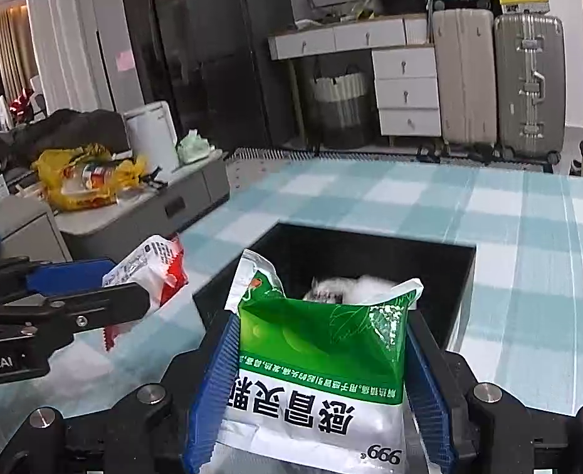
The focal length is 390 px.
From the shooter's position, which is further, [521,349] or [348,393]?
[521,349]

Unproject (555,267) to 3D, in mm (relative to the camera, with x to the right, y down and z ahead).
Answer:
(260, 32, 317)

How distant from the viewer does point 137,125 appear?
42.29 inches

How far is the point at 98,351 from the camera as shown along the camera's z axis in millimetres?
335

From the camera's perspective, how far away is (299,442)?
9.7cm

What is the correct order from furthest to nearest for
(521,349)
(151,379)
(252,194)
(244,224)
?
(252,194), (244,224), (151,379), (521,349)

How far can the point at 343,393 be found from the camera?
0.099 m

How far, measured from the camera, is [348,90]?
6.566ft

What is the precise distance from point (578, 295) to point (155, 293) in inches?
13.42

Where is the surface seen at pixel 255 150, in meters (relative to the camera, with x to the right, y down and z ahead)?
(-0.242, -0.568, 2.503)

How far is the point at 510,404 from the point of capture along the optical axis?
0.214 feet

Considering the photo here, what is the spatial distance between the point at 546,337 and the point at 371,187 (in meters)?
0.362

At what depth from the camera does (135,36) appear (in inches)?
105.43

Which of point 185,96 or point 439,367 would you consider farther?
point 185,96

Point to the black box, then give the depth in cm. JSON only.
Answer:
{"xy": [463, 293], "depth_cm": 21.8}

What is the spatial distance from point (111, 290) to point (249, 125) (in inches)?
94.27

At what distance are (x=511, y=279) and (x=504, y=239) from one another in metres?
0.075

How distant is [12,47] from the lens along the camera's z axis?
3164 mm
